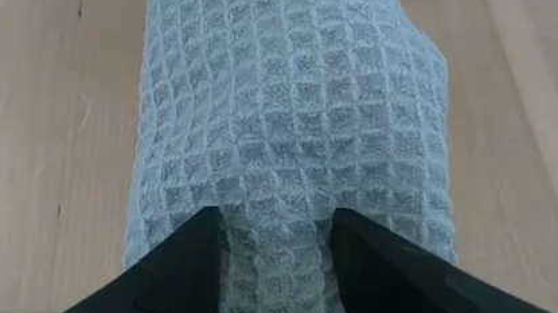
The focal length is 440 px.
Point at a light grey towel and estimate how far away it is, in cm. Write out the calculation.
Pixel: (292, 109)
Opposite edges: (136, 161), (445, 161)
Apparent span = 445 - 136 = 309 px
True span ≈ 8.1 cm
Distance = focal length * true span / apparent span = 440 * 8.1 / 309 = 11.5 cm
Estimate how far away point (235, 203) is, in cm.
10.3
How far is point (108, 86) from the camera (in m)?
0.16
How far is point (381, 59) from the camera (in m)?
0.11
